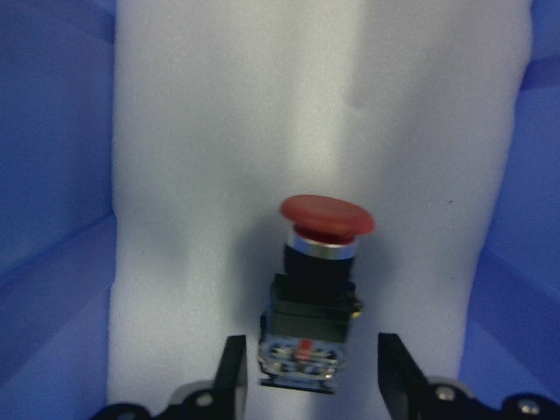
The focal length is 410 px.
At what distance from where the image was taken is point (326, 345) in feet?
0.526

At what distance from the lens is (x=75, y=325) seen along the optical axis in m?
0.159

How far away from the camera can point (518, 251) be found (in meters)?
0.168

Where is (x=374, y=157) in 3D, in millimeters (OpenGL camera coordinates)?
(41, 24, -182)

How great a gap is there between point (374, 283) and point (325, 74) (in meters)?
0.099

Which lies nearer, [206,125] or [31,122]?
[31,122]

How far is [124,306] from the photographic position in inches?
7.62

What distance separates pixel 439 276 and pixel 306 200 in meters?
0.075

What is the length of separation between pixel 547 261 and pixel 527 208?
0.078ft

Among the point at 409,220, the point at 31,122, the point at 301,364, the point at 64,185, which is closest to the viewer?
the point at 31,122

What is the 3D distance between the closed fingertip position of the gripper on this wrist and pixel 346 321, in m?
0.020

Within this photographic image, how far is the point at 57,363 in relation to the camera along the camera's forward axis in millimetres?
148

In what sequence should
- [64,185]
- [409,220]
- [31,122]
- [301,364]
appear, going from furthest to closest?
[409,220]
[301,364]
[64,185]
[31,122]

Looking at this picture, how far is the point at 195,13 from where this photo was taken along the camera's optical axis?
168mm

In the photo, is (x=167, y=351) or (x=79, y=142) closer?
(x=79, y=142)

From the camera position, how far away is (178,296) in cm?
19.4

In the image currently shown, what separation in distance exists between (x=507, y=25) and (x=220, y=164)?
0.135 m

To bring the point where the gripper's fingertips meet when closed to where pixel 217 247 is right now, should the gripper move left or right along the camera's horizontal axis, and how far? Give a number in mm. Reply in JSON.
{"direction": "left", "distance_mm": 42}

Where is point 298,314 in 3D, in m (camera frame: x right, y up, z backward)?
(0.007, -0.041, -0.158)

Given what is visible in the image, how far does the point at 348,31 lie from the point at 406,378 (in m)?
0.136

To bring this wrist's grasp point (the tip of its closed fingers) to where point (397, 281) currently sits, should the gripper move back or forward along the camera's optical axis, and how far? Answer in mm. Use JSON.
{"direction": "forward", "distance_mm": 34}

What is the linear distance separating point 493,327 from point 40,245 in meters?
0.181

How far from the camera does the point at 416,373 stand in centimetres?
12.9

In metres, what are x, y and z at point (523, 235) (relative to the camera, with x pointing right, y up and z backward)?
(0.099, -0.011, -0.166)

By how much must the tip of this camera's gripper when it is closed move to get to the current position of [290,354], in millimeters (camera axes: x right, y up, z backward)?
(-8, 0, -1)

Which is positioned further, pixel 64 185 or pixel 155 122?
pixel 155 122

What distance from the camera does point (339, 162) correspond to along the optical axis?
7.16 inches
